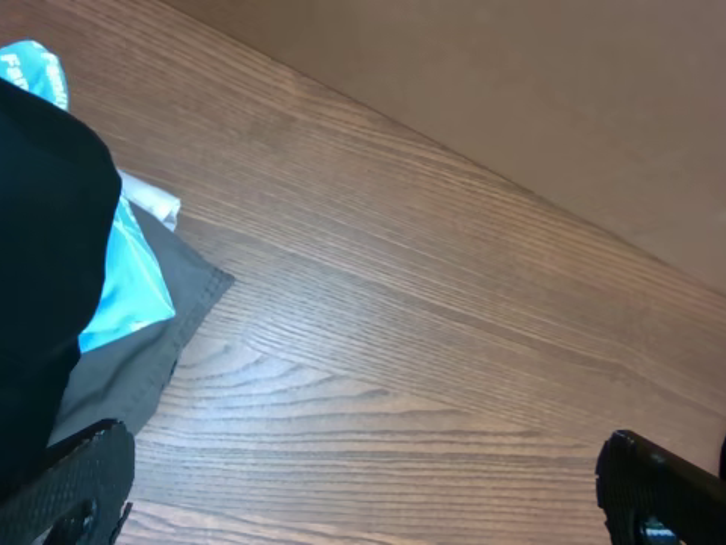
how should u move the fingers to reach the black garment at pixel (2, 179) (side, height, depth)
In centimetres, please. It needs 17.0 centimeters left, 1.2 centimeters up and 15.1 centimeters forward.
